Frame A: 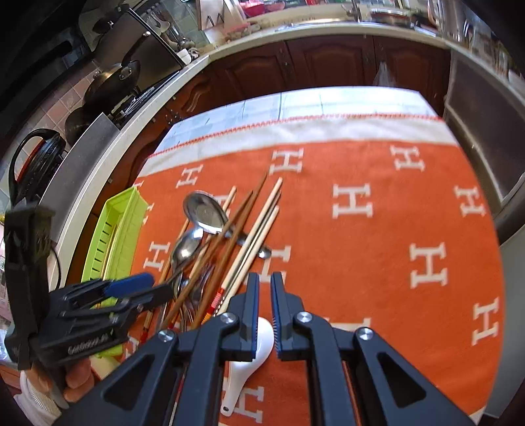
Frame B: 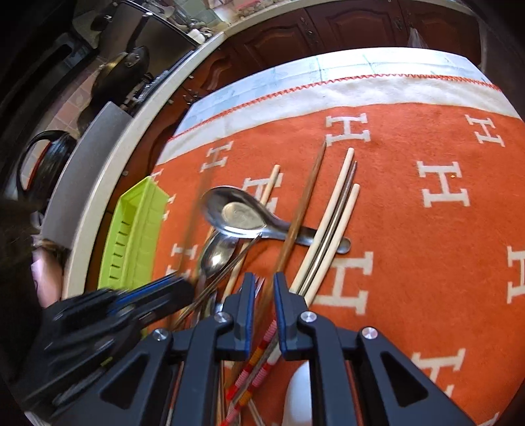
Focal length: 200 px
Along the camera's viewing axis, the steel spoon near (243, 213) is 0.17 m out.
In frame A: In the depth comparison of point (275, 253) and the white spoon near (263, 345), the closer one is the white spoon near (263, 345).
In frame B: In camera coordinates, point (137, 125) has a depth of 0.35 m.
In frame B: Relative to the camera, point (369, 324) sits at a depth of 0.11 m.
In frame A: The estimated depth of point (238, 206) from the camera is 0.26 m.
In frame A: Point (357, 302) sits 0.16 m from the camera.
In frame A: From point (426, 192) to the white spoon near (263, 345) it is 0.25 m.
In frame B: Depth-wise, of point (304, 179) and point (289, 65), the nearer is point (304, 179).
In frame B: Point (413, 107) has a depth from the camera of 0.14 m.
